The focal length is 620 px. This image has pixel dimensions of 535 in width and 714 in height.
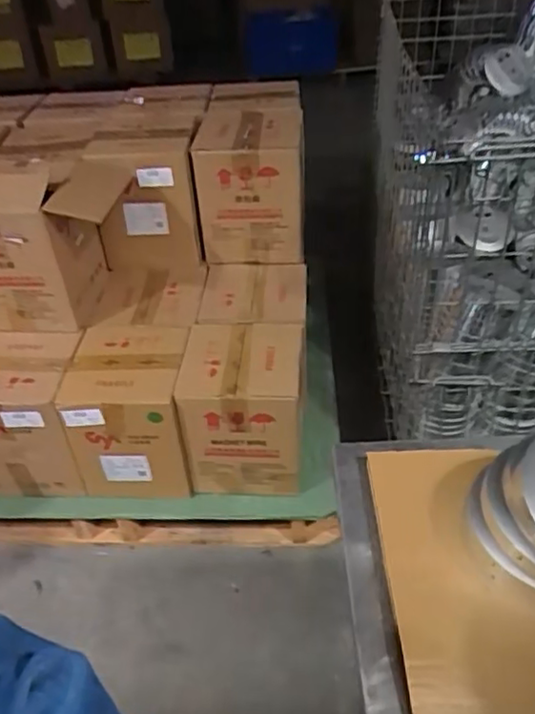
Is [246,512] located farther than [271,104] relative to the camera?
No

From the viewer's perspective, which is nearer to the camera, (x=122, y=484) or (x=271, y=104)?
(x=122, y=484)

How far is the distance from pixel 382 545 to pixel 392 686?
108 millimetres

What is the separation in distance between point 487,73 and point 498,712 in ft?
5.054

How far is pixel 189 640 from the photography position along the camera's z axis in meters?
1.162

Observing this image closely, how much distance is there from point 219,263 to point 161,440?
47.7cm

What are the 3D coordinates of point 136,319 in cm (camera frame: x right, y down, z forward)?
(-27.2, -7.8, 129.8)

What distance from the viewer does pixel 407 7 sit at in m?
1.697

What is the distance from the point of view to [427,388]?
45.66 inches

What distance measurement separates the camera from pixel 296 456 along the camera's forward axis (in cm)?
119.0

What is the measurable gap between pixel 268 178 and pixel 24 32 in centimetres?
178.0

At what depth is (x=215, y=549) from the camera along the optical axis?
50.11 inches

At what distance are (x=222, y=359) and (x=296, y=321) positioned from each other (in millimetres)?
173

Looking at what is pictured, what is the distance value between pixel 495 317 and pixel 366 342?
52.8 cm

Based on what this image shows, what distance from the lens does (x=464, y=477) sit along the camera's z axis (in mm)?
538

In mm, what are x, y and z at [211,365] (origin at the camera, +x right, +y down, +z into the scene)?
(-106, 16, 1178)

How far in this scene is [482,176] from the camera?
4.353 feet

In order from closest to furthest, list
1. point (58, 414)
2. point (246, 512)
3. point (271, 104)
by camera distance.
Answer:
point (58, 414) < point (246, 512) < point (271, 104)

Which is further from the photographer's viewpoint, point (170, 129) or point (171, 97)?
point (171, 97)

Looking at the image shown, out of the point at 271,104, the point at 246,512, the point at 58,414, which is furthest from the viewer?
the point at 271,104

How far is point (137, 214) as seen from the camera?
4.364 feet

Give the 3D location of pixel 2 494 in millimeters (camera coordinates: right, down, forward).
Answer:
(-544, 283, 1268)

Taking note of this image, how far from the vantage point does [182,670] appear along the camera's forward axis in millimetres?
1123
